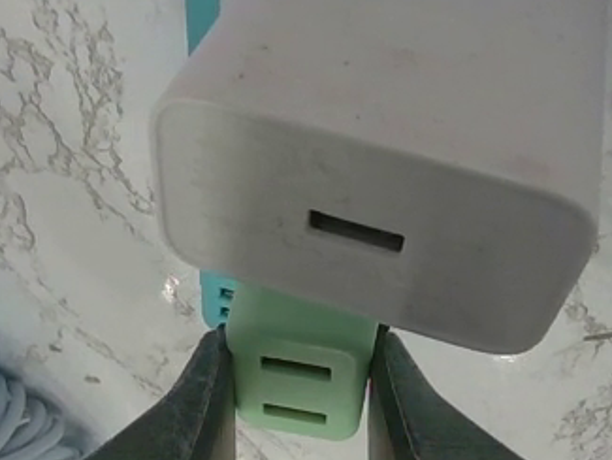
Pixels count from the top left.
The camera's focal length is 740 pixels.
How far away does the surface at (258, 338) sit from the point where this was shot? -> about 4.9 inches
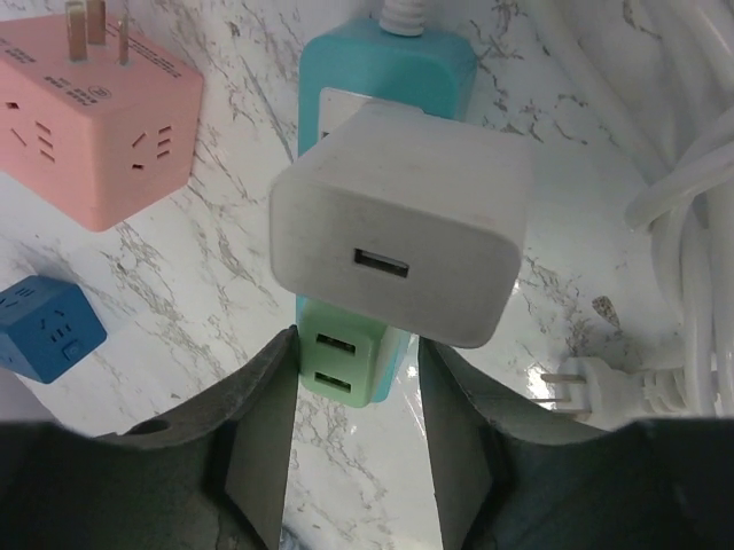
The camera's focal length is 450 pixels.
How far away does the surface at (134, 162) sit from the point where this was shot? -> about 7.2 inches
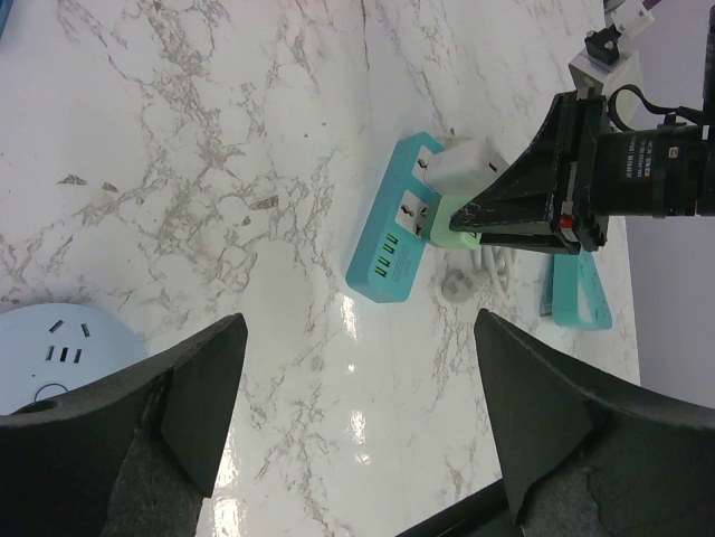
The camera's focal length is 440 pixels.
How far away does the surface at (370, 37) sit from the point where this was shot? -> about 16.3 inches
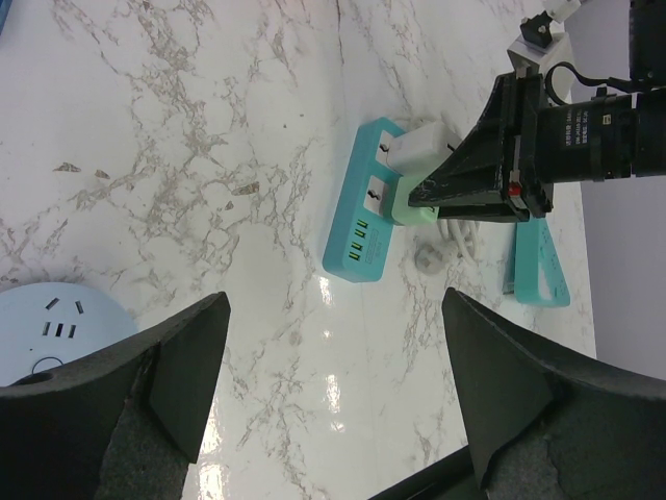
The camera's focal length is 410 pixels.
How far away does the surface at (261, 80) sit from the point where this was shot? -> about 14.0 inches
